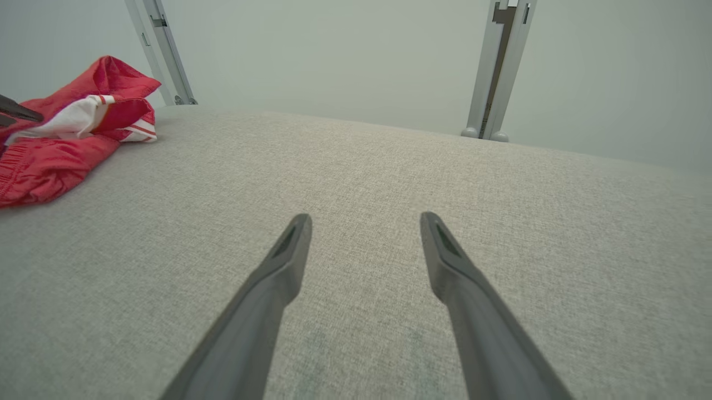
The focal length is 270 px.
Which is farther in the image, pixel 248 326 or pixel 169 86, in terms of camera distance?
pixel 169 86

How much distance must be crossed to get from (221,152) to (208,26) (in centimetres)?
76.4

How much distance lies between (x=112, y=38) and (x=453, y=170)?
3.230 ft

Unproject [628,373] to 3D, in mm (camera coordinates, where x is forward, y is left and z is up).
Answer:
(119, -124, -79)

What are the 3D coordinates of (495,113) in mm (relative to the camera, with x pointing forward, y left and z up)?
(639, -326, 201)

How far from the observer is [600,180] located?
0.251m

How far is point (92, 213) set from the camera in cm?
23.4

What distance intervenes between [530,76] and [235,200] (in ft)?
2.073

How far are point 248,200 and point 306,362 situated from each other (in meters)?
0.144

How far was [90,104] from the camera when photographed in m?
0.295

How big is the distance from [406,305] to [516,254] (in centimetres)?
8.2

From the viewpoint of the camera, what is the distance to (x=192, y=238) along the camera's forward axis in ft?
0.661

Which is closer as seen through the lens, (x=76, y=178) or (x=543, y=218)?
(x=543, y=218)

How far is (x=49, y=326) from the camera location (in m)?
0.155

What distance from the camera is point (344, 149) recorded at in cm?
30.6

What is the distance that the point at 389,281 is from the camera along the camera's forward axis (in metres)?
0.163

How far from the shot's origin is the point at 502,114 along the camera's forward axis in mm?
634

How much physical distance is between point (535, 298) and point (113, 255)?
0.912 ft

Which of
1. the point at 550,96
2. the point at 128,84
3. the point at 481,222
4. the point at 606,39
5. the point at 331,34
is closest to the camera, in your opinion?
the point at 481,222

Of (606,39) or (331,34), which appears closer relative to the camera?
(606,39)

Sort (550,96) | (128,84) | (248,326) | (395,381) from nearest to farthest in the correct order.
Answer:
1. (248,326)
2. (395,381)
3. (128,84)
4. (550,96)

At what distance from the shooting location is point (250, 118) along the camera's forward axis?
418mm

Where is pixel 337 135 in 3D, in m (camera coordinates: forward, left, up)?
(0.344, 0.022, 0.081)
